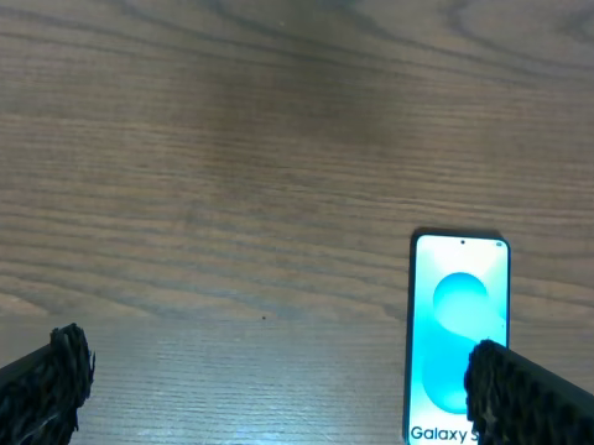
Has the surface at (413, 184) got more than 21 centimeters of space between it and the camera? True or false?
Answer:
True.
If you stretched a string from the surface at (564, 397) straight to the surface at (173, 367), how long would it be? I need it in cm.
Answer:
25.9 centimeters.
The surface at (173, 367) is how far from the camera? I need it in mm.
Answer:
279 millimeters.
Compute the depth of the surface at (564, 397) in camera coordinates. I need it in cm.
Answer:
6.9 centimeters.
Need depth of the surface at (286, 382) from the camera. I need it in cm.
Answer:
28.9 centimeters.
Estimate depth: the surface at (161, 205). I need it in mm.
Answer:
288 millimeters.
